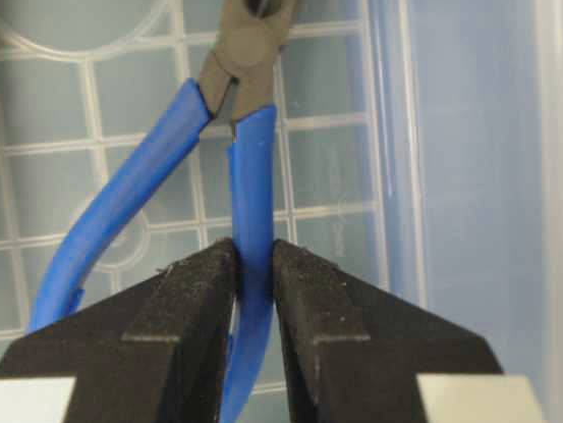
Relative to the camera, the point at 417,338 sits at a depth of 9.0 cm.
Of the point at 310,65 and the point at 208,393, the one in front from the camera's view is the point at 208,393.
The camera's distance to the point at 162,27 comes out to 18.9 cm.
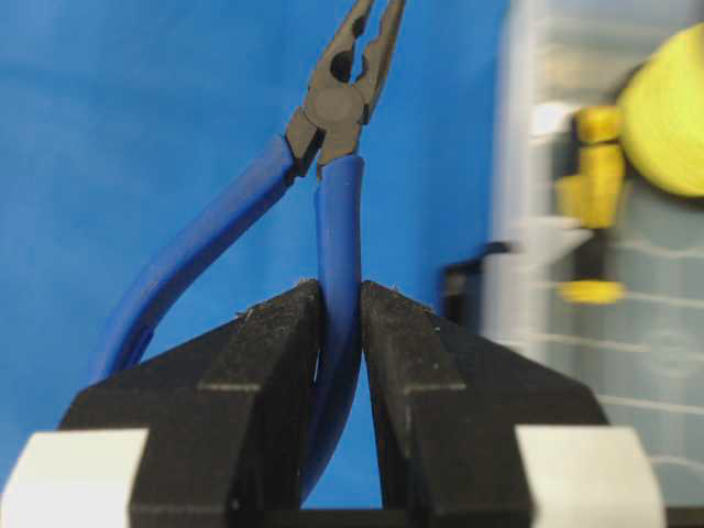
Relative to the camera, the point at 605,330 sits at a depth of 32.1 cm.
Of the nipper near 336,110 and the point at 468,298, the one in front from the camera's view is the nipper near 336,110.
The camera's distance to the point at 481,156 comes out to 34.3 cm.
